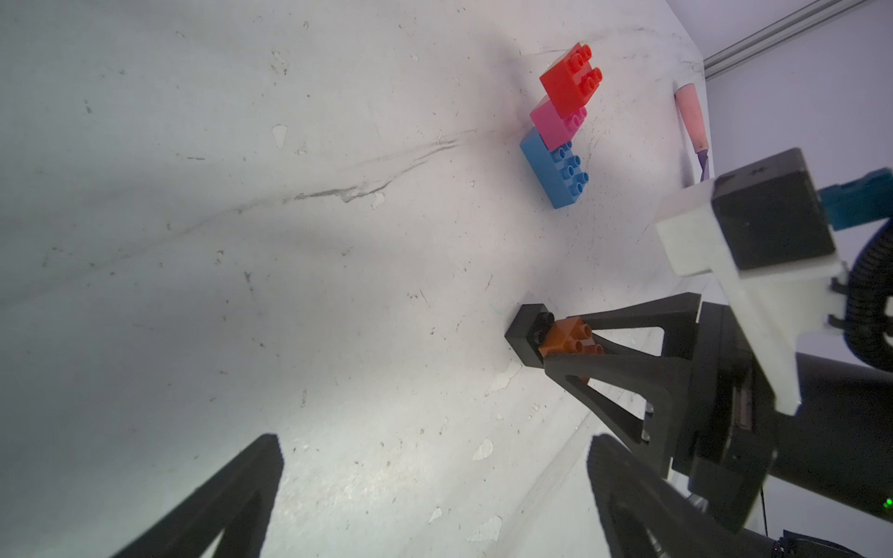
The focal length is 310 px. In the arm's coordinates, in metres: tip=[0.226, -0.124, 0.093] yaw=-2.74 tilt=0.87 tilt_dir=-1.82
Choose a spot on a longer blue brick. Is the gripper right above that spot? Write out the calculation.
Longer blue brick: at (556, 165)
Where the gripper would land: (350, 407)
Error right in the picture ≈ 0.153 m
Error up in the picture ≈ 0.160 m
Picture right, in the arm's axes = (cos(yaw), sin(yaw)) = (cos(-2.74), sin(-2.74)) = (-0.920, -0.391)
Picture up, in the arm's axes = (-sin(yaw), cos(yaw)) = (0.391, -0.920)
Move = error right · picture right + error up · picture up = 0.153 · (-0.920, -0.391) + 0.160 · (0.391, -0.920) = (-0.078, -0.207) m
Goal = tip + move = (0.226, -0.124) + (-0.078, -0.207) = (0.148, -0.331) m
Length of the move = √((-0.078)² + (-0.207)²) = 0.221 m
Lined up (within 0.02 m)? 0.221 ≥ 0.02, so no
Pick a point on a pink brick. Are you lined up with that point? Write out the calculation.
Pink brick: at (556, 129)
Where the gripper would land: (350, 407)
Error right in the picture ≈ 0.133 m
Error up in the picture ≈ 0.174 m
Picture right, in the arm's axes = (cos(yaw), sin(yaw)) = (cos(-2.74), sin(-2.74)) = (-0.920, -0.391)
Picture up, in the arm's axes = (-sin(yaw), cos(yaw)) = (0.391, -0.920)
Move = error right · picture right + error up · picture up = 0.133 · (-0.920, -0.391) + 0.174 · (0.391, -0.920) = (-0.054, -0.212) m
Goal = tip + move = (0.226, -0.124) + (-0.054, -0.212) = (0.172, -0.336) m
Length of the move = √((-0.054)² + (-0.212)²) = 0.219 m
Lined up (within 0.02 m)? 0.219 ≥ 0.02, so no
